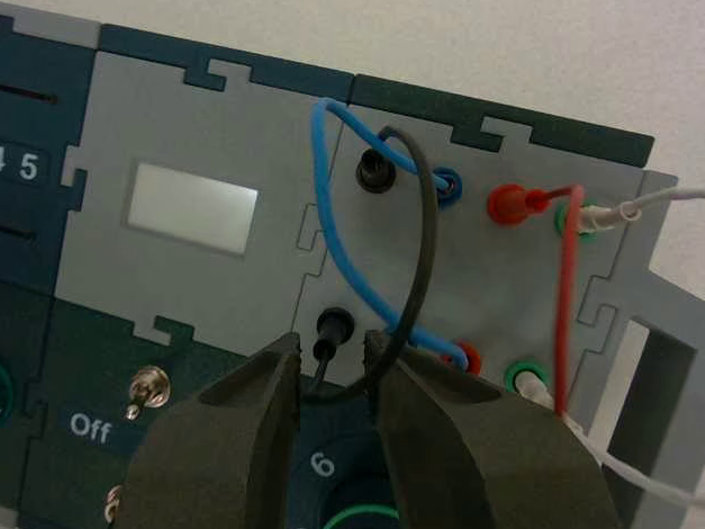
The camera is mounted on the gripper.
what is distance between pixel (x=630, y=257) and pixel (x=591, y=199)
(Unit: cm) 2.2 centimetres
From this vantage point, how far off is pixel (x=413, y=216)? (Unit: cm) 16.8 centimetres
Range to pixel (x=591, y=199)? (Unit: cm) 16.3 centimetres
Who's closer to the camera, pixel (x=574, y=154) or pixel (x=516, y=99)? Pixel (x=574, y=154)
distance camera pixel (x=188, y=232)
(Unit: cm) 17.5 centimetres
